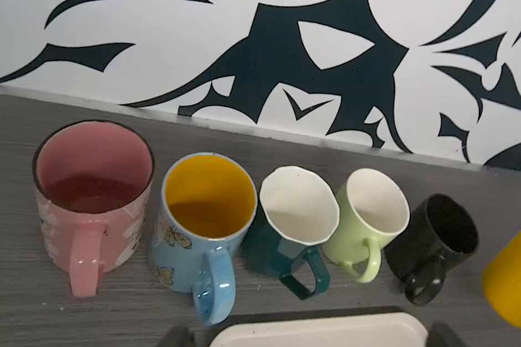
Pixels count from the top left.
Someone says the black mug @ [438, 241] is farther from the camera than the handle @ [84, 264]. Are they right?
Yes
Dragging the mouse pointer from the pink mug @ [95, 162] to the black mug @ [438, 241] in this image, which way would it move, left or right?
Right
Suppose the blue mug @ [206, 190] and the pink mug @ [95, 162] trade spots. Would the blue mug @ [206, 190] then be the one farther left in the image?
Yes
If a printed copy of the photo were rotated by 180 degrees once, where would the handle be, left or right?
Right
If the picture were mirrored horizontally, on which side of the blue mug @ [206, 190] would the handle show up, left or right?
Right
